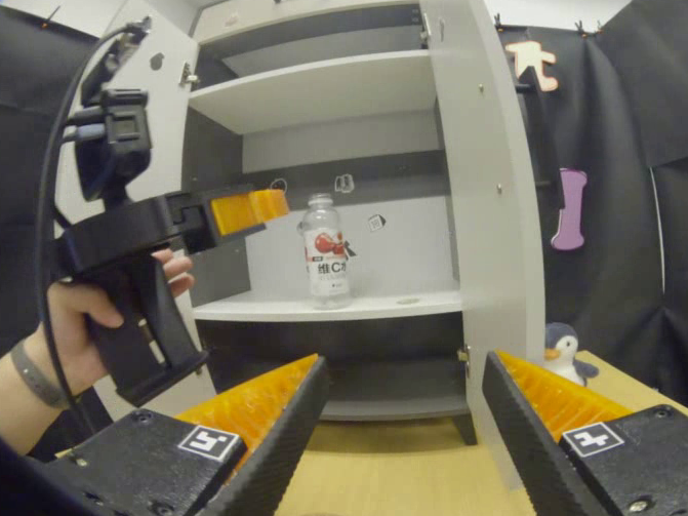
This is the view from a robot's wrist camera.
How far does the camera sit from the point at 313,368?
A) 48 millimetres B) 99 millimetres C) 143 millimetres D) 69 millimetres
C)
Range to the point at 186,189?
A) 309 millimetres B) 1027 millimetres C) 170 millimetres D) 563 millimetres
D)
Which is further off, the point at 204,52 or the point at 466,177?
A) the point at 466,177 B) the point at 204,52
B)
